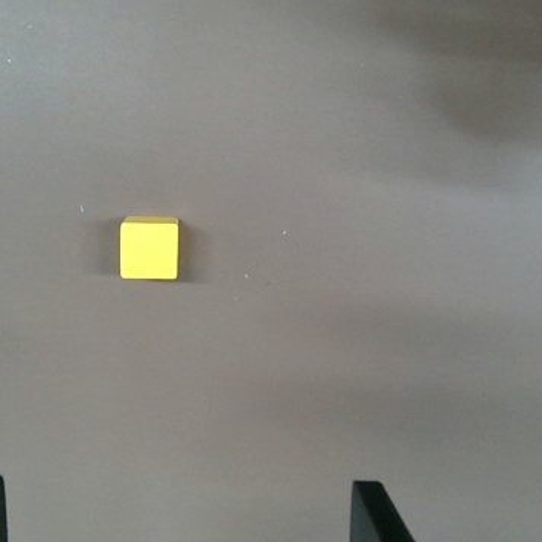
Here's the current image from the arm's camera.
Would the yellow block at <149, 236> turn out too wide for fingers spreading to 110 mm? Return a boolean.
False
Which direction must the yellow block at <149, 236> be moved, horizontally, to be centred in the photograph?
Right.
